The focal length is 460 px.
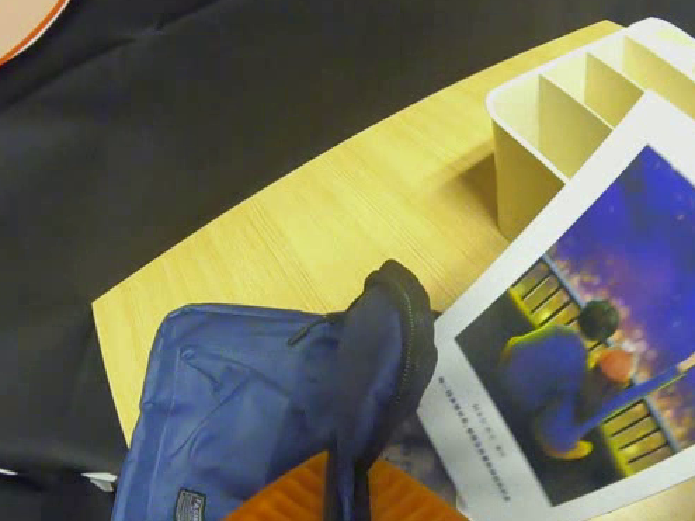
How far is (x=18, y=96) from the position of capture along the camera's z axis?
0.329 m

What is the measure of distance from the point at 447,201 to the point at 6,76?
0.529m

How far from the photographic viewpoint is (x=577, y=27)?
0.665 metres

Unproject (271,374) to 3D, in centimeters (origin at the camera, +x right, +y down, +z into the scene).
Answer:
(-6.7, 11.5, 38.4)

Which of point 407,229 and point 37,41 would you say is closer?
point 37,41

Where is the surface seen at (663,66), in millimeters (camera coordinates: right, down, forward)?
(361, -255, 373)

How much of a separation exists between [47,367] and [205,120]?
465mm

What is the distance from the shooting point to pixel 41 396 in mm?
525

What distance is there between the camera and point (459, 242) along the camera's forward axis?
51.8cm

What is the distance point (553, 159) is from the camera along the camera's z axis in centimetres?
44.4

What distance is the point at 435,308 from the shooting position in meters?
0.480

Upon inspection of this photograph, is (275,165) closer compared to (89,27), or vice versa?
(89,27)

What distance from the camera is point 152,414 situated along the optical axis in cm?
36.2

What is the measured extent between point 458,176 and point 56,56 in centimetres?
49.8

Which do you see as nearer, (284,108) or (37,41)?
(37,41)

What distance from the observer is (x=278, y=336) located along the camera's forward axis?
1.305 feet

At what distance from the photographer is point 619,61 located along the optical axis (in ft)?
1.360

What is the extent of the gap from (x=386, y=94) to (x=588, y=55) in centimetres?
30.4

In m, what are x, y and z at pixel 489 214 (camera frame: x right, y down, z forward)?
(0.174, -0.065, 0.528)

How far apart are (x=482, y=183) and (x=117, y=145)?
44.8cm

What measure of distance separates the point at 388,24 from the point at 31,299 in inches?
25.09
